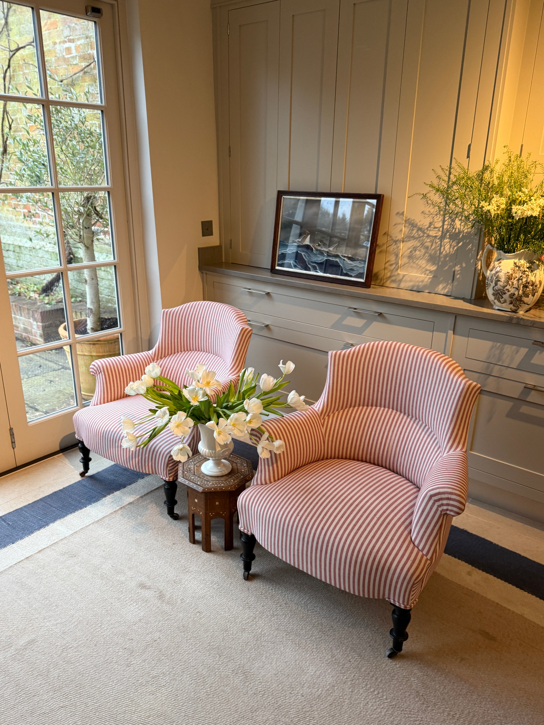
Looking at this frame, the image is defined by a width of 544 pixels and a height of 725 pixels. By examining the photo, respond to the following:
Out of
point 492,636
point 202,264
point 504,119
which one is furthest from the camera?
point 202,264

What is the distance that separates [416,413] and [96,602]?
1.39m

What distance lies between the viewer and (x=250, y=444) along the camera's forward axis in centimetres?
308

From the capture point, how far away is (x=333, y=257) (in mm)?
2867

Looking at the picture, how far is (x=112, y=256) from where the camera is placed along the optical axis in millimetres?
3021

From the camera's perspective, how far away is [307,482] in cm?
194

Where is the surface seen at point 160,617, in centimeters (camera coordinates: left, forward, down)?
(39, 185, 90)

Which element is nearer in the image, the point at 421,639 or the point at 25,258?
the point at 421,639

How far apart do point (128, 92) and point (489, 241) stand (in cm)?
206

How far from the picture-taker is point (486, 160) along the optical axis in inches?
91.0

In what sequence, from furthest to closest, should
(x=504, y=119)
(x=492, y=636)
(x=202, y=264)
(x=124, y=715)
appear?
(x=202, y=264) → (x=504, y=119) → (x=492, y=636) → (x=124, y=715)

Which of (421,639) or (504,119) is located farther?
(504,119)

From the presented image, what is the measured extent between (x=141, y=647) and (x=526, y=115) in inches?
104

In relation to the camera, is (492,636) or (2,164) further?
(2,164)

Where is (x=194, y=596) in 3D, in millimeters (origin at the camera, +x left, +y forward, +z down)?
(288, 1941, 870)

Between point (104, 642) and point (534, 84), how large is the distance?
279cm

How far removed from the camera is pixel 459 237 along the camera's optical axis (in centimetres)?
249

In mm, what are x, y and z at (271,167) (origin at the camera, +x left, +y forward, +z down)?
(5, 3078, -1144)

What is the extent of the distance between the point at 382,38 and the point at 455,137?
0.61 metres

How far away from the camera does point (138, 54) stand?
9.12 feet

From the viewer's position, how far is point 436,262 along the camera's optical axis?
8.48 ft

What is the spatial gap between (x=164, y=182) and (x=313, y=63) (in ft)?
3.37

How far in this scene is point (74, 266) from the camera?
2824 millimetres
